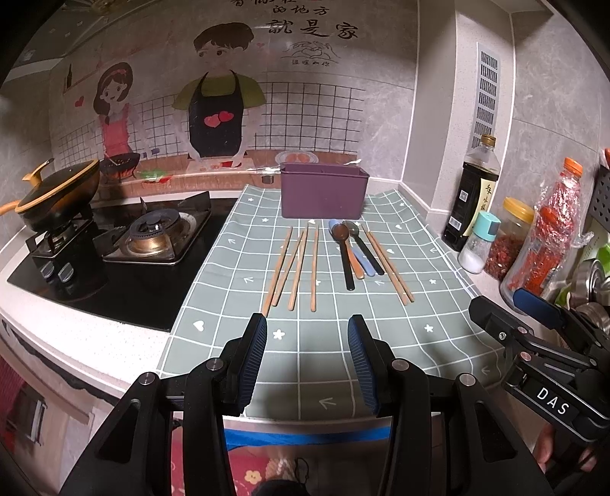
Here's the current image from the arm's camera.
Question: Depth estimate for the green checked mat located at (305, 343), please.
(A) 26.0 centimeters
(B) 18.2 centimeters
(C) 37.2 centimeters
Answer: A

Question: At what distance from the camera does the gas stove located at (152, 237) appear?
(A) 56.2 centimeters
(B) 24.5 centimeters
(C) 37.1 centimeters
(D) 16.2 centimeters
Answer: C

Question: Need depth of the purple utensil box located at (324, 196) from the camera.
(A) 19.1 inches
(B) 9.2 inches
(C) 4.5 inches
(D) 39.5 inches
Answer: A

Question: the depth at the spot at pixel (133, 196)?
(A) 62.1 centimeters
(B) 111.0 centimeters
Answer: A

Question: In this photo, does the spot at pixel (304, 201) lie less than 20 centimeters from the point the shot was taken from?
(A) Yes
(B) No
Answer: B

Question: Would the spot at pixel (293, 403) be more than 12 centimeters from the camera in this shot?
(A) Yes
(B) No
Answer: A

